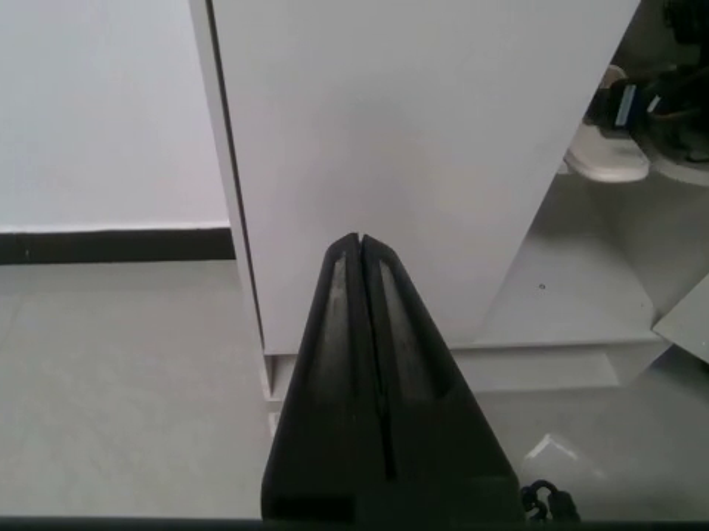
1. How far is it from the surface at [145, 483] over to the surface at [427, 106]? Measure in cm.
I get 44.3 cm.
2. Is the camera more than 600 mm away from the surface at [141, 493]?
No
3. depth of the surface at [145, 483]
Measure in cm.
46.5 cm.
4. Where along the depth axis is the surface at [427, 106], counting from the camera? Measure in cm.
The depth is 25.8 cm.
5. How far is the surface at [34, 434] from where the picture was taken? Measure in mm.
About 482 mm from the camera.
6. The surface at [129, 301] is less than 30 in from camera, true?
Yes
